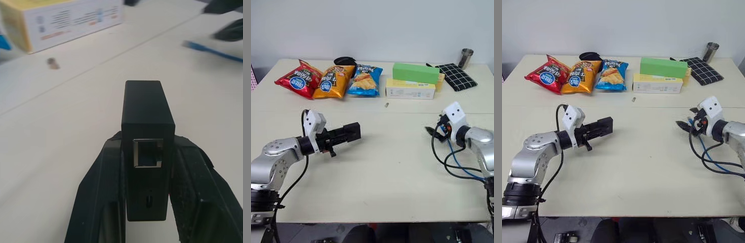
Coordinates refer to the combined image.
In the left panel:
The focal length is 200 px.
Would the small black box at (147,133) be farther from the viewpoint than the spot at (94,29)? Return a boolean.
False
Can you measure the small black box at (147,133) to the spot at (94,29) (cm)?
Looks like 35.8 cm.
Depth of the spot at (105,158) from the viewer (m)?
It's about 0.072 m away.
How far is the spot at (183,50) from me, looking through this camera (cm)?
It's 35.0 cm away.
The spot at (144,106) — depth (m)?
Depth: 0.084 m.
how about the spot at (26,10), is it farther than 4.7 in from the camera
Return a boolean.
True
